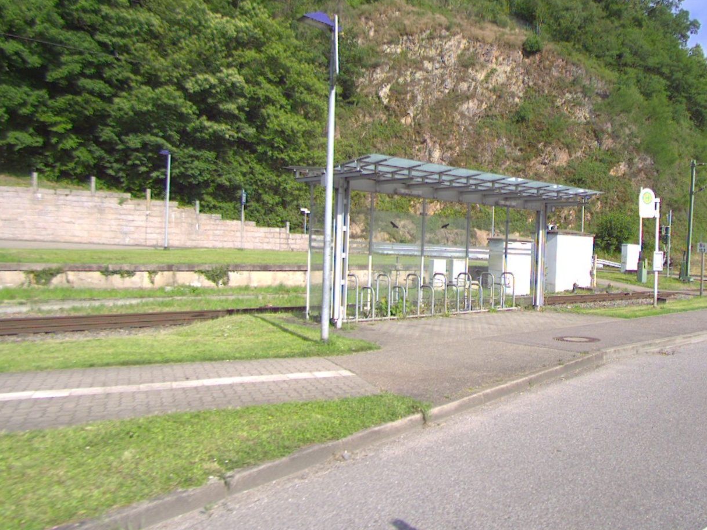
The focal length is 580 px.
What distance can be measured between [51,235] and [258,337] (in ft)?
105

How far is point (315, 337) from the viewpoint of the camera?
29.9ft

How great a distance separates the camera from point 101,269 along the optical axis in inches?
784

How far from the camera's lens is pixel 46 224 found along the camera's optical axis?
36.8m

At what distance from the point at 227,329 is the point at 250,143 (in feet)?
123

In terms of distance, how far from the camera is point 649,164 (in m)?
55.9

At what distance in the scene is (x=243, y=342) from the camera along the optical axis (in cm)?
913

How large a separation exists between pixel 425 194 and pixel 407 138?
44.3 metres

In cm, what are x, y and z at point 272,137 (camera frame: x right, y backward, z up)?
(-554, -4099, 857)

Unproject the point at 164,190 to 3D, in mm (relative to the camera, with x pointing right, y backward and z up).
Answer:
(-12709, -41017, 4906)

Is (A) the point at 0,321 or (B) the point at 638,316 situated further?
(A) the point at 0,321

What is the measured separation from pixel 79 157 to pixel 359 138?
22379 millimetres

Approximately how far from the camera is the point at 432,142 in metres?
54.3

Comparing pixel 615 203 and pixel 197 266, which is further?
pixel 615 203

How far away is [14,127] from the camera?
39.0m

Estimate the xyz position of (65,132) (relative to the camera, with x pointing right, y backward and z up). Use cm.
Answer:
(-1822, -3923, 817)

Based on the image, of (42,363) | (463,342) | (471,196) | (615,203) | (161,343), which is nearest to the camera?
(42,363)

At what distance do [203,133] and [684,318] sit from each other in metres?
32.9

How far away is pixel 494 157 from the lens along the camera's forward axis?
5555 centimetres

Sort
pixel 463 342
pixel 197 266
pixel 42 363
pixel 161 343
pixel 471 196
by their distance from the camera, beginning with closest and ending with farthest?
pixel 42 363, pixel 463 342, pixel 161 343, pixel 471 196, pixel 197 266

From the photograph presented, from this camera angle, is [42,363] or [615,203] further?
[615,203]

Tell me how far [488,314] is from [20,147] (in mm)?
34855

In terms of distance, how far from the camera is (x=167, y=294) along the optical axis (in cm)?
1998
